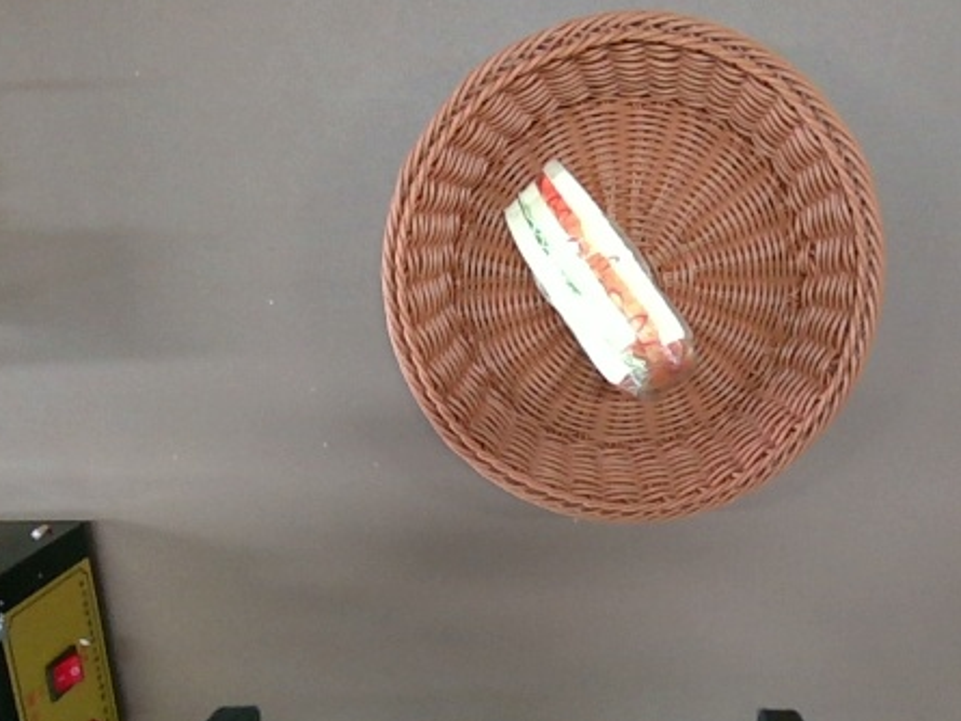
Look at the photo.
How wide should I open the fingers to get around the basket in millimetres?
Approximately 290 mm.
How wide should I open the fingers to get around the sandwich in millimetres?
Approximately 52 mm.
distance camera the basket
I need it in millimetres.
Approximately 517 mm.
